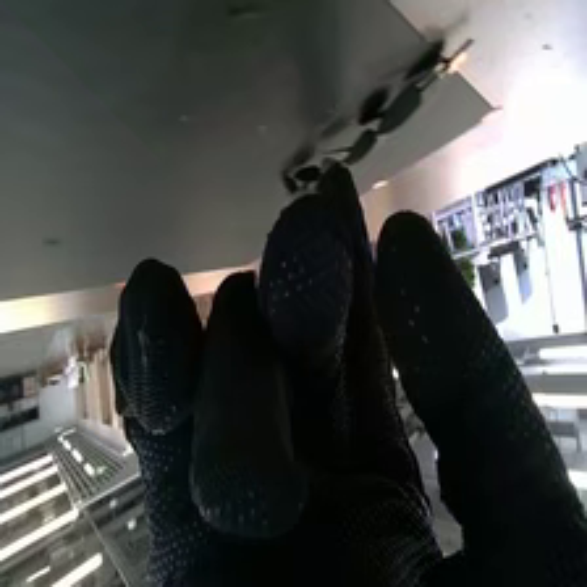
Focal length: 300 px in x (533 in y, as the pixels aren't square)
Question: What's the distance to point (465, 98) from the camera position? Use cm. Tell me briefly.
Answer: Roughly 17.2 cm.

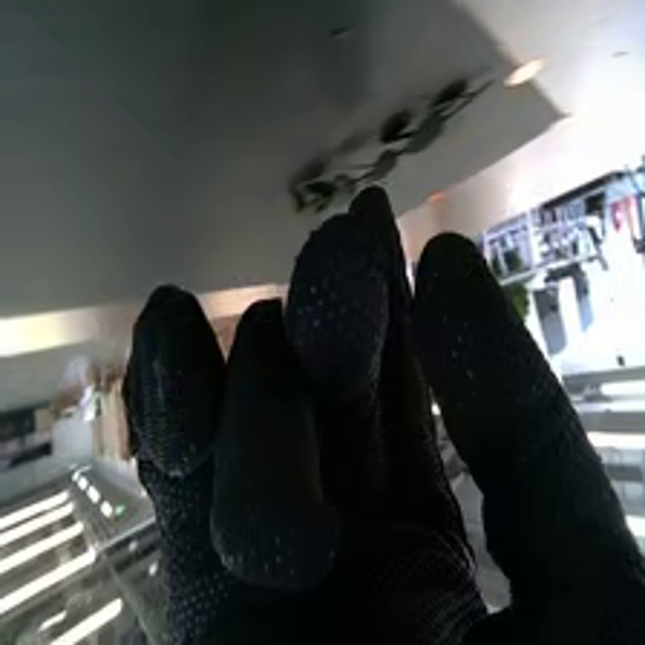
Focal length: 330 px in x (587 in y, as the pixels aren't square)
Question: What's the distance to point (505, 64) from the camera position? Use cm. Tell me briefly.
Answer: Roughly 14.6 cm.

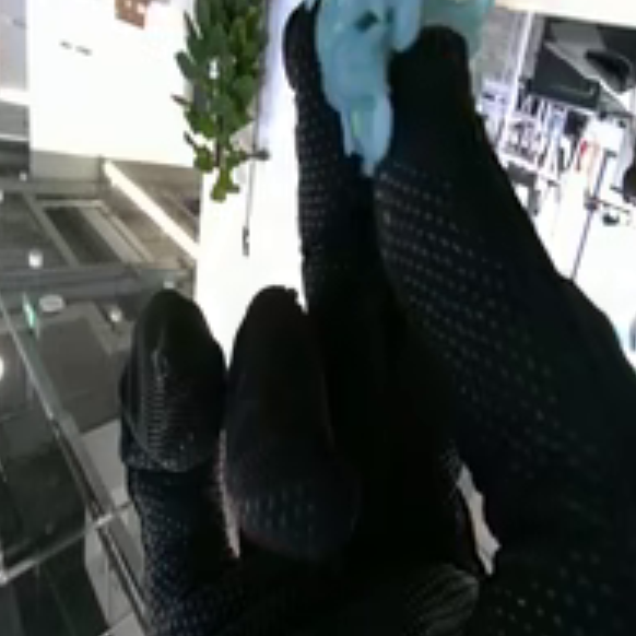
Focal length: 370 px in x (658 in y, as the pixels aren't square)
Question: What's the distance to point (227, 47) from the camera position? Use cm. Tell me briefly.
Answer: Roughly 244.7 cm.

